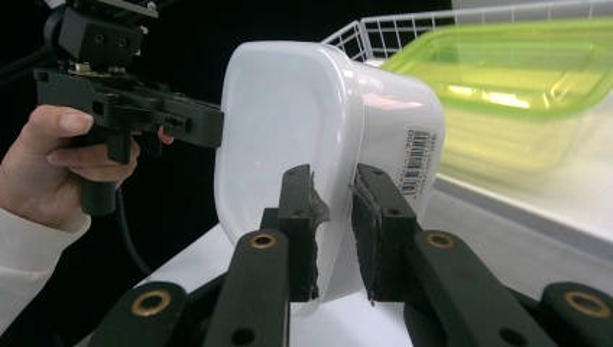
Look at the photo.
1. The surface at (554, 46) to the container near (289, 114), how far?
Roughly 0.193 meters
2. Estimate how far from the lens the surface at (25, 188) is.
Roughly 0.225 meters
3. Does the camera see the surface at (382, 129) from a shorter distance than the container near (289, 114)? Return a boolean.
True
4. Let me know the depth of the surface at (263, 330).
Roughly 0.046 meters
